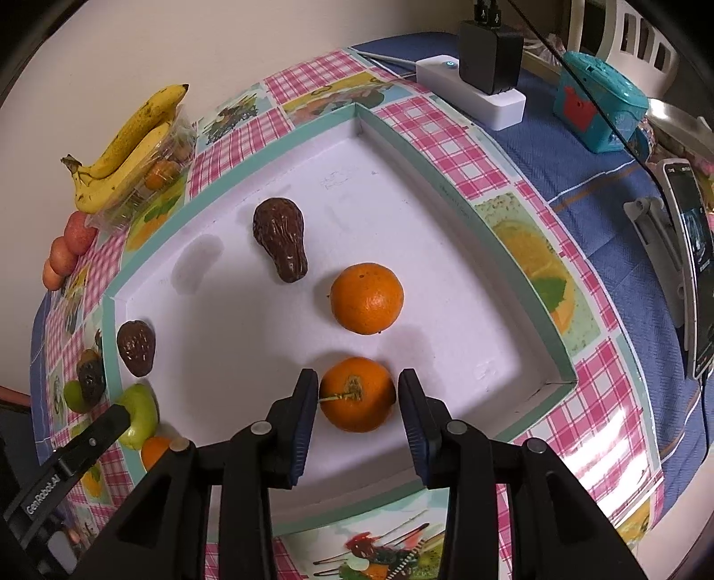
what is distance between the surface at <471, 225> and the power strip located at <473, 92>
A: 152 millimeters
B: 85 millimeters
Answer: A: 152 millimeters
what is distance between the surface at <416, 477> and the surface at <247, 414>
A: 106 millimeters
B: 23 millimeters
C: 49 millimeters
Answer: A: 106 millimeters
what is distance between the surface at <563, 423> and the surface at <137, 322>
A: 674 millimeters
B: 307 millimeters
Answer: B: 307 millimeters
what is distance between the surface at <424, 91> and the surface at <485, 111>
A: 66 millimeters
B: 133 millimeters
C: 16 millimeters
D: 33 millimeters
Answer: A: 66 millimeters
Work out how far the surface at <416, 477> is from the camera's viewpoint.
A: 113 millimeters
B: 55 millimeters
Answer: A: 113 millimeters
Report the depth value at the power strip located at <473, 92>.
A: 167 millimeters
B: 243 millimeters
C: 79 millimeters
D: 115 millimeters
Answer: A: 167 millimeters
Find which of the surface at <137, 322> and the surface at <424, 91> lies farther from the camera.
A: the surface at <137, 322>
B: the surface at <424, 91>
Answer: B: the surface at <424, 91>
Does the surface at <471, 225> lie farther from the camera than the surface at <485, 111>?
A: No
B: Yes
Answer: A: No
